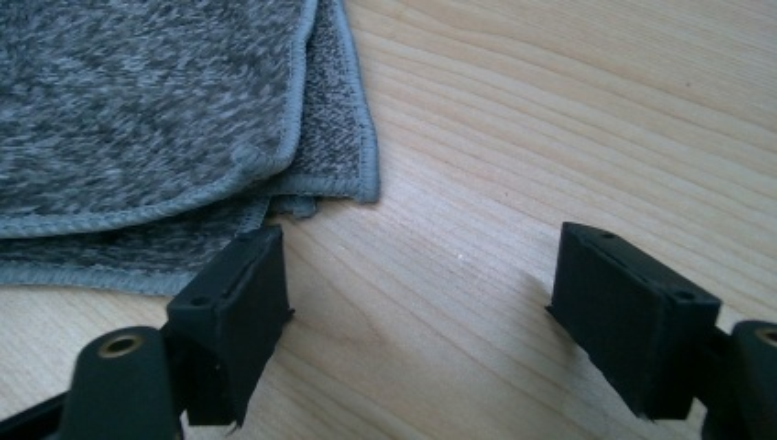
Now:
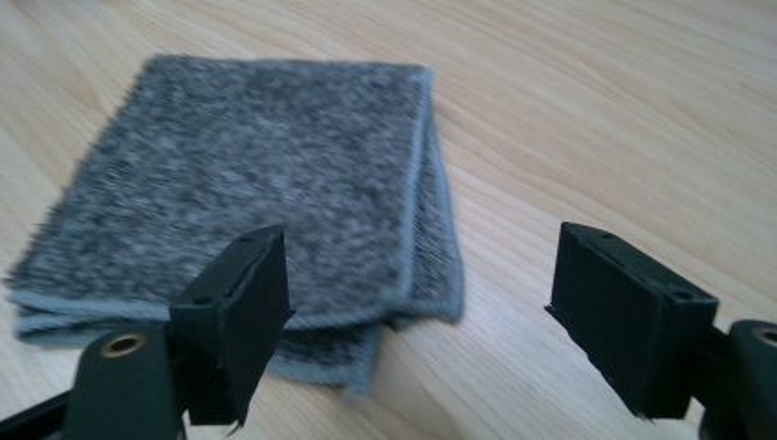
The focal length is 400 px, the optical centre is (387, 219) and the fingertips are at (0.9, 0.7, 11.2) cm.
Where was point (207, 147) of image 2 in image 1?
[38, 36]
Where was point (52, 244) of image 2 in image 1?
out of view
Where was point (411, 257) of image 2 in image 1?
[299, 123]
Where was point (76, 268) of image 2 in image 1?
out of view
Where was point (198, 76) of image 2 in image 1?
out of view
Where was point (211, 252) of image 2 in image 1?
[34, 152]
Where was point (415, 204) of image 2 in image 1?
[307, 66]
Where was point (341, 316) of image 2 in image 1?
[192, 195]
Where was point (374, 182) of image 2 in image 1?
[254, 47]
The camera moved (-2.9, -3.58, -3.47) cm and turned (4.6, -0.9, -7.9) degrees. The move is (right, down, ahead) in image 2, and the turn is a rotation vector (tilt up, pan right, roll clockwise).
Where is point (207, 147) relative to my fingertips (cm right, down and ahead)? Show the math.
Same point in image 1: (38, 36)
Lens distortion: small
Without the rotation = (38, 36) rotated by (-4.6, 0.9, 7.9) degrees = (86, 33)
Shift in x = 86 − 207 = -121 px
Pixels from centre = 86 − 387 = -301 px
Depth = (focal length × move right − pixels from centre × move ahead) ÷ shift = (400 × (-2.9) − (-301) × (-3.47)) ÷ (-121) = (-1160 − 1044.47) ÷ (-121) = -2204.47 ÷ (-121) = 18.2 cm
Right of the camera = (x − centre x) × depth ÷ focal length = (207 − 387) × 18.2 ÷ 400 = -8.2 cm
Down from the camera = (y − centre y) × depth ÷ focal length = (147 − 219) × 18.2 ÷ 400 = -3.3 cm
From the fingertips = (right, down, depth) − fingertips = (-8.2, -3.3, 18.2) − (0.9, 0.7, 11.2) = (-9.1, -4.0, 7.0) cm
Between the fingers? no
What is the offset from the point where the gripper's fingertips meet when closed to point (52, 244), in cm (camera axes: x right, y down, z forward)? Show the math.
Same point in image 1: out of view, so can't triangulate
Estimated depth ≈ 14.8 cm
Right of the camera ≈ -12.6 cm
Down from the camera ≈ 0.9 cm
From the fingertips = (right, down, depth) − fingertips = (-12.6, 0.9, 14.8) − (0.9, 0.7, 11.2) = (-13.5, 0.2, 3.6) cm
Between the fingers? no
